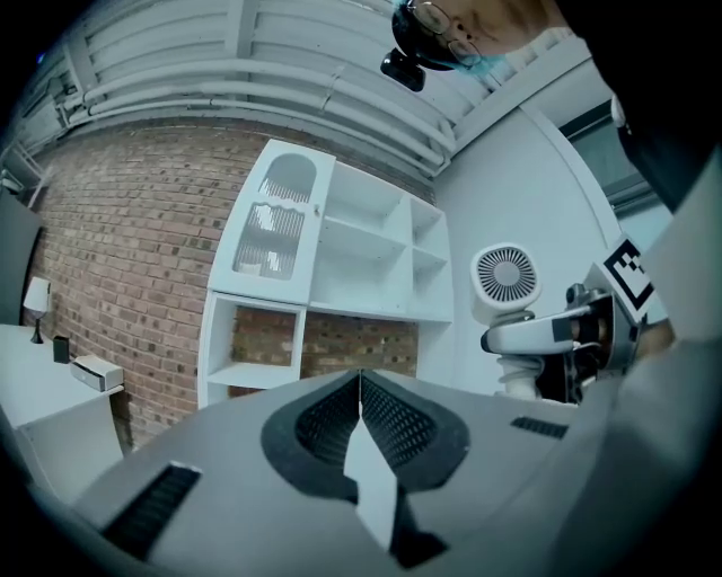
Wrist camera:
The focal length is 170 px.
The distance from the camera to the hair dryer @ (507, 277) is 13.9cm.
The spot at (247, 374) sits 45.9cm from the camera.
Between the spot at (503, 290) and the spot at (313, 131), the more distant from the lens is the spot at (313, 131).
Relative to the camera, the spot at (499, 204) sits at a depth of 89.8cm.
